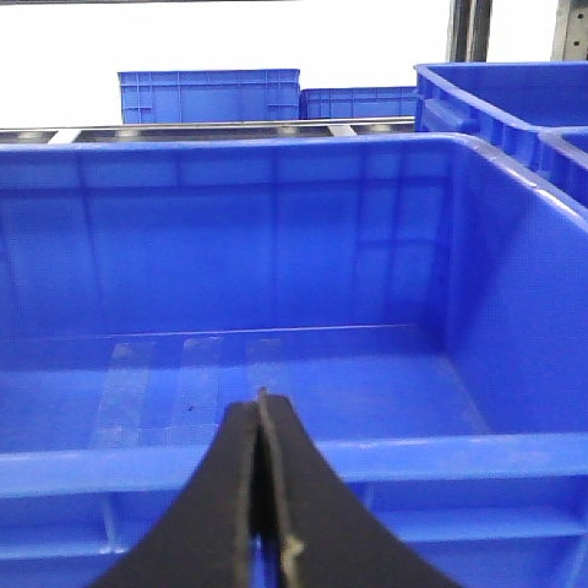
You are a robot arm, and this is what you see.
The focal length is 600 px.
Q1. Distance from the jaw tips to the box near (44, 471) along the approach axis? A rough figure will do.
A1. approximately 32mm

Q2. In tool terms, how much left/right and up/down until the tool tip points at the box near (44, 471)? A rough figure will do.
A2. 55mm left, 31mm down

